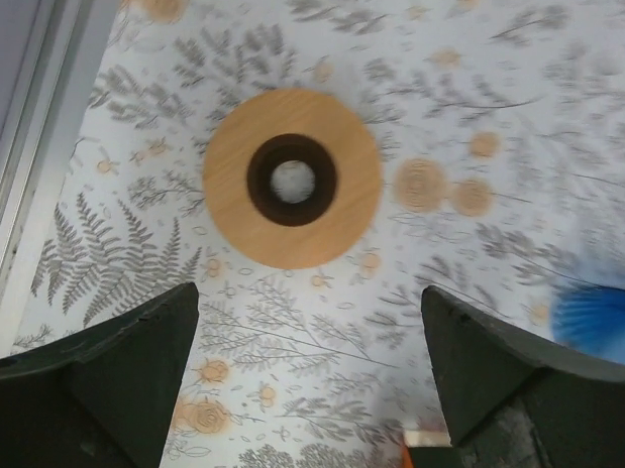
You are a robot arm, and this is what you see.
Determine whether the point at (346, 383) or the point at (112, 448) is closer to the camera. the point at (112, 448)
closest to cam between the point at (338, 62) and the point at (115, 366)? the point at (115, 366)
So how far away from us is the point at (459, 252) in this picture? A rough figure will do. 296 mm
